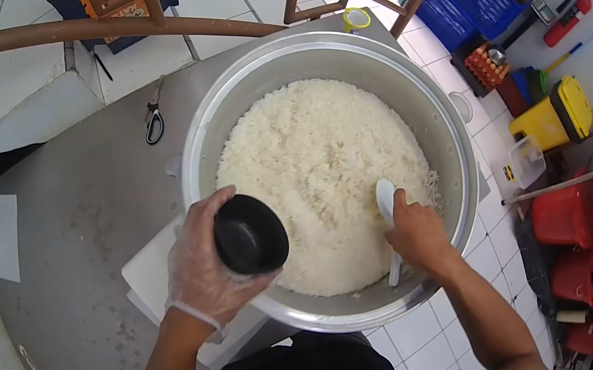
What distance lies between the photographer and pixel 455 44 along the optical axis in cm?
179.2

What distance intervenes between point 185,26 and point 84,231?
22.51 inches

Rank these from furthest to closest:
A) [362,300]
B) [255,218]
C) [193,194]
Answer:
[362,300]
[193,194]
[255,218]

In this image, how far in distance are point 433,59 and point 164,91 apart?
1.953 metres

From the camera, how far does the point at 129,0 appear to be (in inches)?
16.80

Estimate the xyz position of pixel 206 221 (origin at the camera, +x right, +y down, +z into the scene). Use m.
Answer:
(-0.087, 0.037, 0.274)

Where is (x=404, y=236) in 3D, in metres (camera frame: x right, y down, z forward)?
(0.162, 0.081, 0.413)

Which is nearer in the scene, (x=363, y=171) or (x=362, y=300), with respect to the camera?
(x=362, y=300)

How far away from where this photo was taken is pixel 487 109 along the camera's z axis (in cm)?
177.3

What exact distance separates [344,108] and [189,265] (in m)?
0.411

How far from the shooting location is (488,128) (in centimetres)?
174.2

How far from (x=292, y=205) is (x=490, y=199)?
67.19 inches

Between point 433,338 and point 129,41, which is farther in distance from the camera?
point 433,338

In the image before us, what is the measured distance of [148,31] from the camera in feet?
1.744

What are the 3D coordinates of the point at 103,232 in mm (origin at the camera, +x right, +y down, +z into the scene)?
(-456, 126, 574)

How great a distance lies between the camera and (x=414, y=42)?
6.181 ft

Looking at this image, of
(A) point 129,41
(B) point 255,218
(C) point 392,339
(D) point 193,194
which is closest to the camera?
(B) point 255,218

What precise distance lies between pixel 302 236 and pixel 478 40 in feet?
7.291

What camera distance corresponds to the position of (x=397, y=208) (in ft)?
1.428

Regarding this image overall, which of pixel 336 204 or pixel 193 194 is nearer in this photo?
pixel 193 194

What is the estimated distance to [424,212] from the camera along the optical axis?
1.353 feet

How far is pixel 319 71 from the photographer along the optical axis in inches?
21.13

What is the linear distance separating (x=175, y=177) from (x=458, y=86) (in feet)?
6.926
